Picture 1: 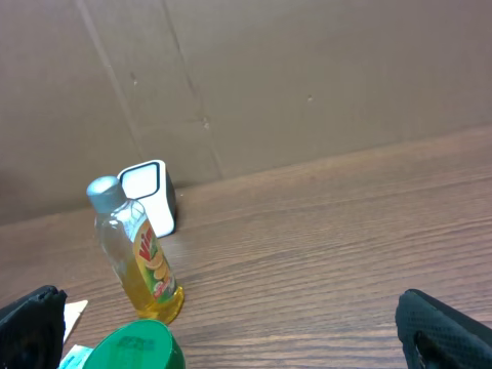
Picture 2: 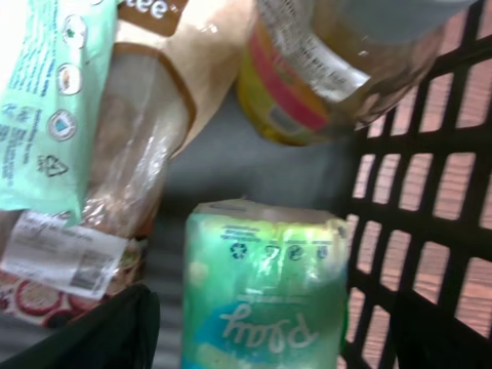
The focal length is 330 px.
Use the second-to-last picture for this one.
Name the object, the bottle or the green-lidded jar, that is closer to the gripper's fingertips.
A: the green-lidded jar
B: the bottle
A

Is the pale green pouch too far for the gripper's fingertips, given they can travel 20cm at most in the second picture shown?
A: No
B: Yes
A

